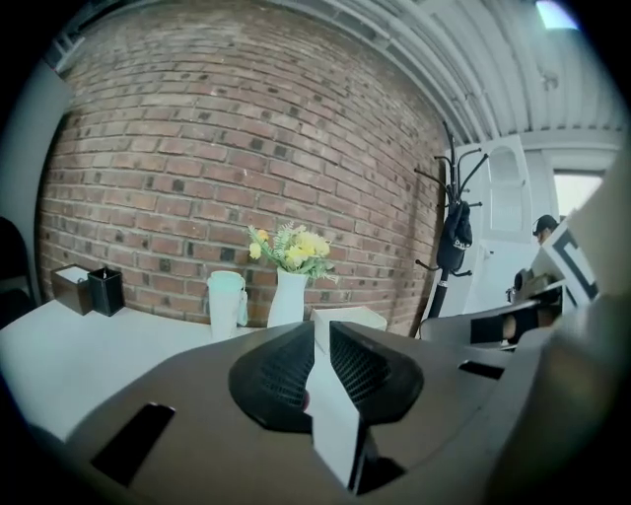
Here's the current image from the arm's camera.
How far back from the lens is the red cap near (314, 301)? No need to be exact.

I don't see any red cap in this image.

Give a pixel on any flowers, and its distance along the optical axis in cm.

(291, 247), 33 cm

